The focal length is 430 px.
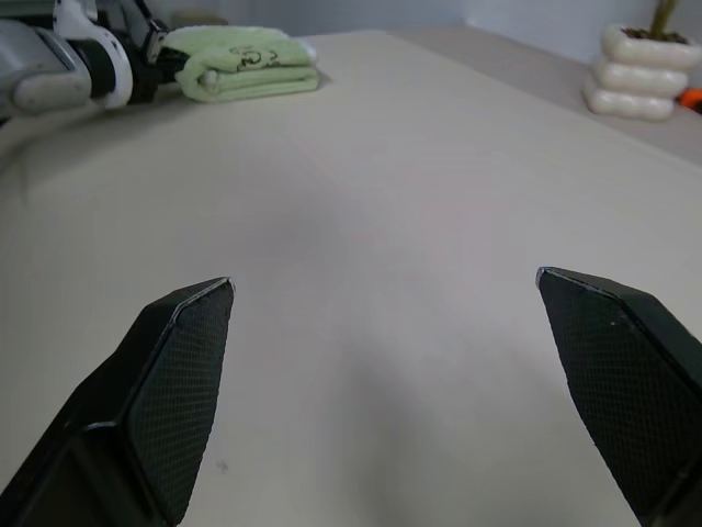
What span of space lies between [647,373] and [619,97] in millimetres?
521

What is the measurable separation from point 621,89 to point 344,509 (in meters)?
0.515

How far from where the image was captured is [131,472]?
58mm

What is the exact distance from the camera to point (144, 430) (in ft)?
0.194

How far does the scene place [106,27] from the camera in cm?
37.9

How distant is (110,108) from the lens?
0.397m

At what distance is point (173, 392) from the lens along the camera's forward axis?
0.067 m

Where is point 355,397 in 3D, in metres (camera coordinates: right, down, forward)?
(0.005, 0.060, 0.193)

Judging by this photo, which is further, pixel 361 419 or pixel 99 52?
pixel 99 52

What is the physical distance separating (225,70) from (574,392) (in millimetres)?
459

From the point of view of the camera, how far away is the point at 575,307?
0.085m

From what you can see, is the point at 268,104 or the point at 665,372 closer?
the point at 665,372

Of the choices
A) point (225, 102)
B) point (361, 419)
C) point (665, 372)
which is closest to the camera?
point (665, 372)

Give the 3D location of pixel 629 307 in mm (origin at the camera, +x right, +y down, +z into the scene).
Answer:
(46, 7, 70)

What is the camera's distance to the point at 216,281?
0.308 feet

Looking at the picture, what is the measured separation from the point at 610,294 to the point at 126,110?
0.477 m

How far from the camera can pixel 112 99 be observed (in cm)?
38.9
